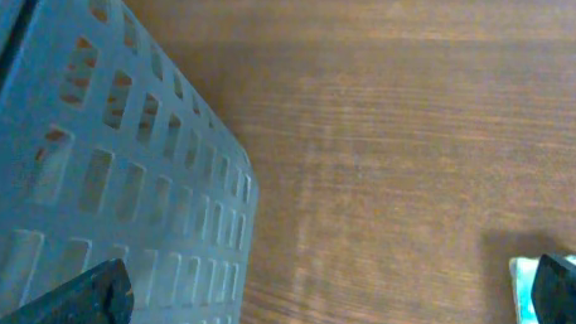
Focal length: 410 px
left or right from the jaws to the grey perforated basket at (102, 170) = Left.
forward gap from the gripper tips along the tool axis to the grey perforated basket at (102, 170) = 7.0 cm.
